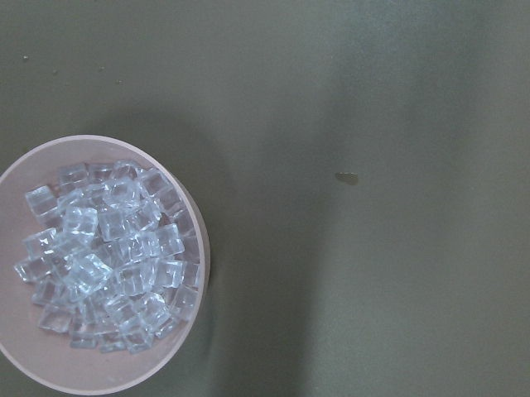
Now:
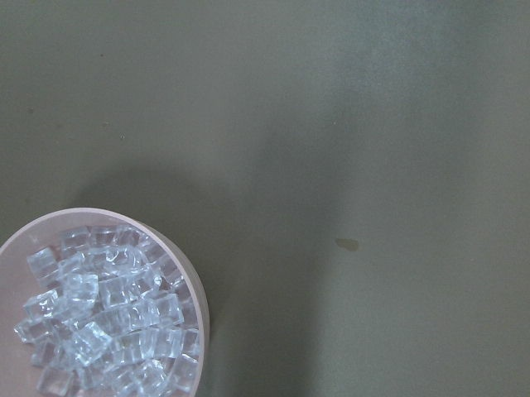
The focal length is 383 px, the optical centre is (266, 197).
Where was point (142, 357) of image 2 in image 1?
[143, 289]
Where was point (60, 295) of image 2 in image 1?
[60, 231]
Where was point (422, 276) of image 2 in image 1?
[422, 208]
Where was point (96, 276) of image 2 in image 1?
[95, 210]
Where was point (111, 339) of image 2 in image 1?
[111, 270]
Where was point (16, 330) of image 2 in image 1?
[16, 269]
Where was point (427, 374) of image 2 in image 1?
[429, 305]
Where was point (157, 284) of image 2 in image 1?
[157, 219]
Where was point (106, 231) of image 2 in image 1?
[104, 169]
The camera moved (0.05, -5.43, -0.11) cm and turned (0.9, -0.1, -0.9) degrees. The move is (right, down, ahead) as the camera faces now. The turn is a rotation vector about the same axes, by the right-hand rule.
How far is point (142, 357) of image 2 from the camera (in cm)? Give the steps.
Same point in image 1: (143, 289)
Lens distortion: small
Corrected for the turn = (143, 289) rotated by (-0.9, 0.1, 0.9) degrees = (142, 293)
Parallax in y = 293 − 357 = -64 px
Pixels from centre = 293 − 197 = 96 px
Depth = (focal length × move down − pixels from centre × move ahead) ÷ parallax = (383 × (-5.43) − 96 × (-0.11)) ÷ (-64) = (-2079.69 − (-10.56)) ÷ (-64) = -2069.13 ÷ (-64) = 32.3 cm
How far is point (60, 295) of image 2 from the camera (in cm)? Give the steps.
Same point in image 1: (60, 231)
Lens distortion: small
Corrected for the turn = (60, 231) rotated by (-0.9, 0.1, 0.9) degrees = (60, 234)
Parallax in y = 234 − 295 = -61 px
Pixels from centre = 234 − 197 = 37 px
Depth = (focal length × move down − pixels from centre × move ahead) ÷ parallax = (383 × (-5.43) − 37 × (-0.11)) ÷ (-61) = (-2079.69 − (-4.07)) ÷ (-61) = -2075.62 ÷ (-61) = 34.0 cm
